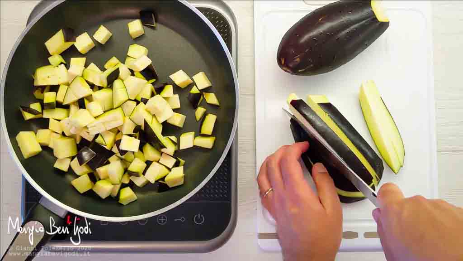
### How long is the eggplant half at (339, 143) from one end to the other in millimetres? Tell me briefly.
Approximately 135 mm.

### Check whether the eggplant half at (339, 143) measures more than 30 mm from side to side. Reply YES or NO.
YES

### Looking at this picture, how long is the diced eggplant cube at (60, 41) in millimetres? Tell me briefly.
It measures roughly 38 mm.

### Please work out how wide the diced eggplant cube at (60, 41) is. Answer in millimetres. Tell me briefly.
About 23 mm.

